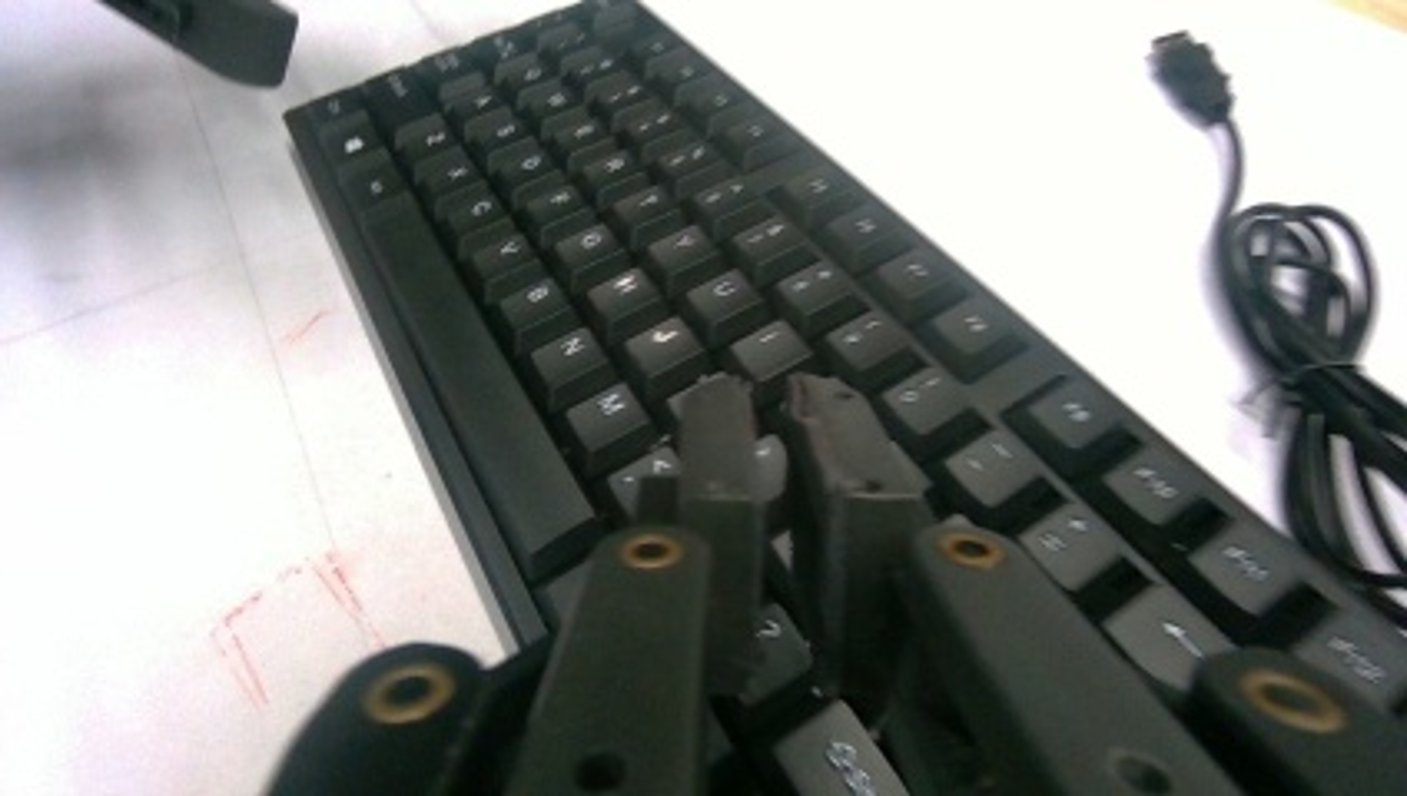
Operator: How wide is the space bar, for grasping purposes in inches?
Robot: 0.6 inches
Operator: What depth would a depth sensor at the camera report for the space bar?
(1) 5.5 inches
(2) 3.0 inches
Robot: 1
